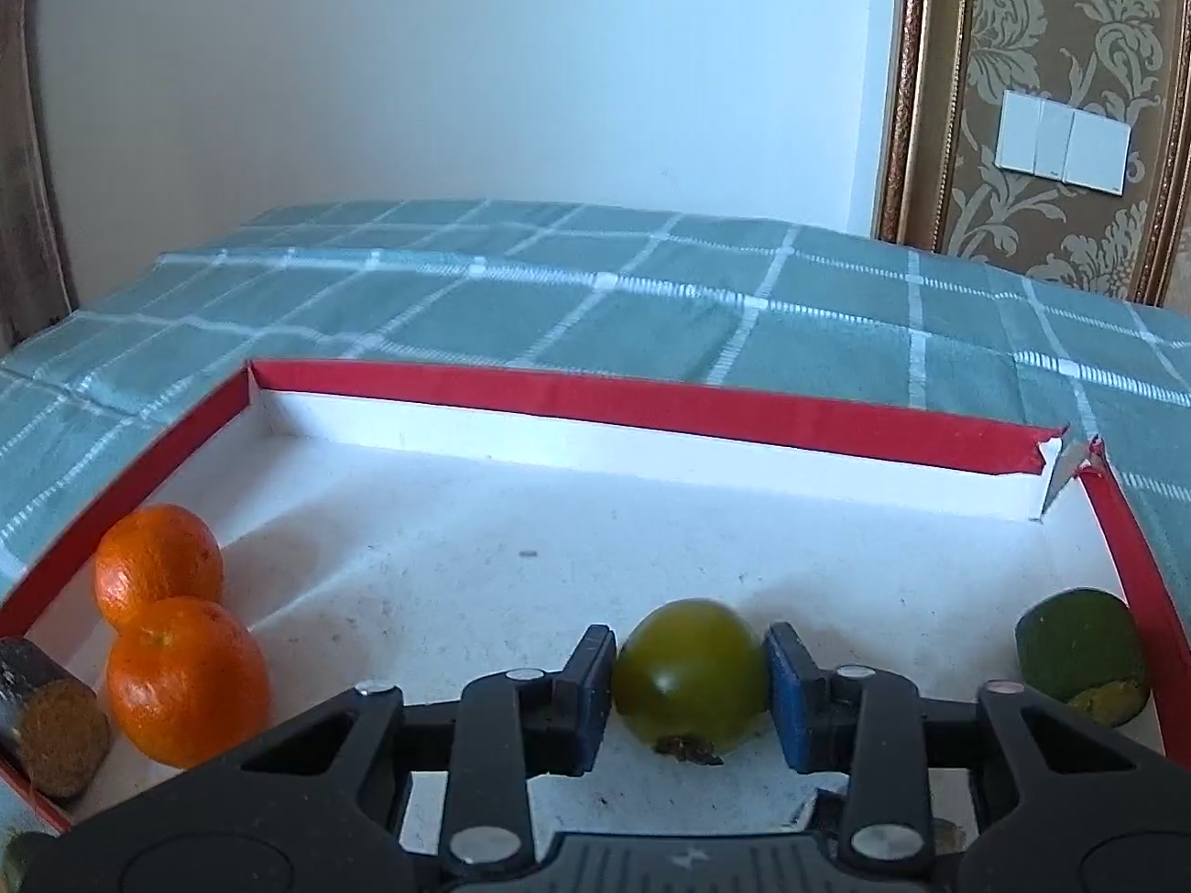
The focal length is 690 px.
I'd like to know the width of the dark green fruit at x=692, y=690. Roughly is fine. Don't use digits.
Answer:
Twenty-nine millimetres.
